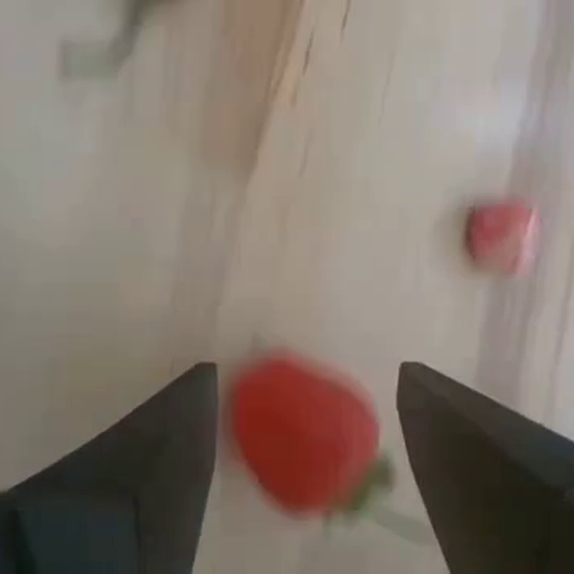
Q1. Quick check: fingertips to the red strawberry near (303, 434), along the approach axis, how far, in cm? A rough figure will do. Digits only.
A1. 2

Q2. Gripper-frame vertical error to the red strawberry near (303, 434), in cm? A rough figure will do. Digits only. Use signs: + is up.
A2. -3

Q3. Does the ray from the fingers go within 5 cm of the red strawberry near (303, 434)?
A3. Yep.

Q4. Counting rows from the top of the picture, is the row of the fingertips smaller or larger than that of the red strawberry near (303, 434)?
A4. Smaller.

